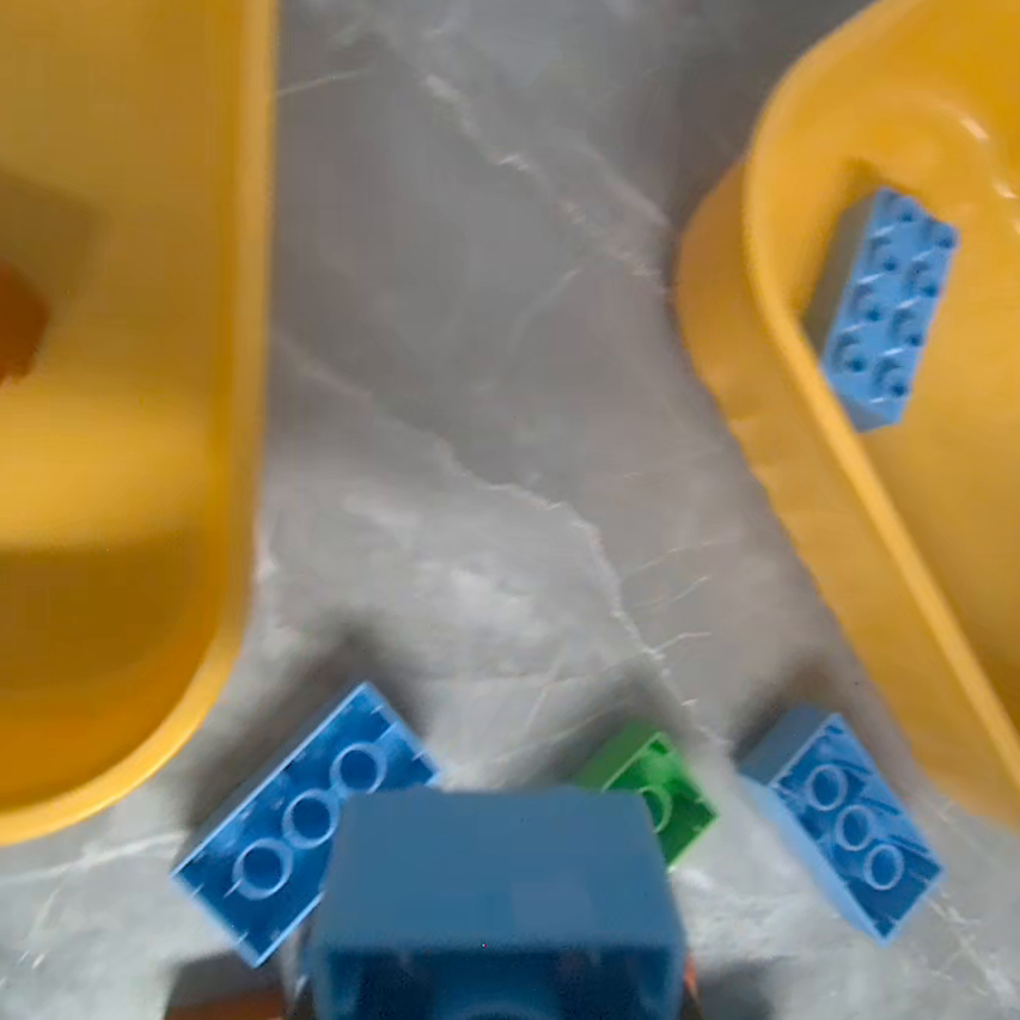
**Question:** Longest side of the small blue brick near (814, 785) — how long? [inches] Number only.
**Answer:** 2.8

**Question:** Checking: how far is the green brick near (639, 764) from my camera right now? [inches] Number only.
**Answer:** 9.4

**Question:** what's the real distance the small blue brick near (814, 785) to the green brick near (639, 764)
[inches] Number only.
**Answer:** 2.4

**Question:** From where this photo was taken, how far away is the small blue brick near (814, 785)? [inches] Number only.
**Answer:** 10.0

